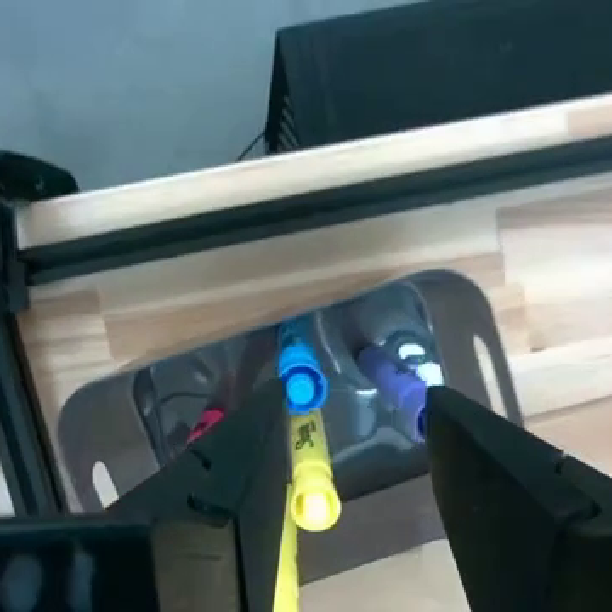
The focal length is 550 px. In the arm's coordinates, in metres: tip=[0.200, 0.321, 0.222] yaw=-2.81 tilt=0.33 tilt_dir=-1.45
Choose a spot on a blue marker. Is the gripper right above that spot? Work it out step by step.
Blue marker: at (303, 379)
Spot straight below the gripper: (307, 334)
Gap right in the picture ≈ -0.008 m
Gap up in the picture ≈ -0.007 m
Picture right, in the arm's axes = (cos(yaw), sin(yaw)) = (cos(-2.81), sin(-2.81)) = (-0.946, -0.326)
Picture up, in the arm's axes = (-sin(yaw), cos(yaw)) = (0.326, -0.946)
Move = gap right × picture right + gap up × picture up = -0.008 × (-0.946, -0.326) + (-0.007) × (0.326, -0.946) = (0.005, 0.009) m
Goal = tip + move = (0.200, 0.321) + (0.005, 0.009) = (0.205, 0.330) m
Length of the move = √(0.005² + 0.009²) = 0.010 m
Lined up (within 0.02 m)? 0.010 < 0.02, so yes
